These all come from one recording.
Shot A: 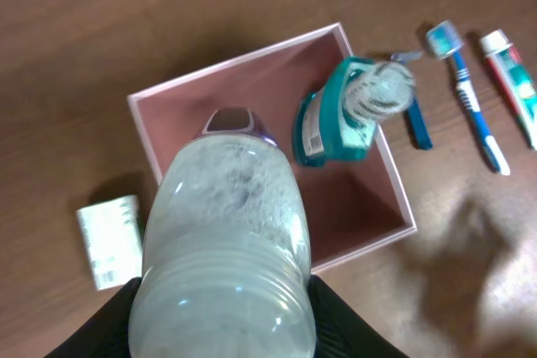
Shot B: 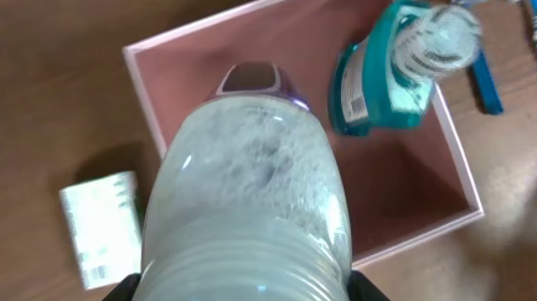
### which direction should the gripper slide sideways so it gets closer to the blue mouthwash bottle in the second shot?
right

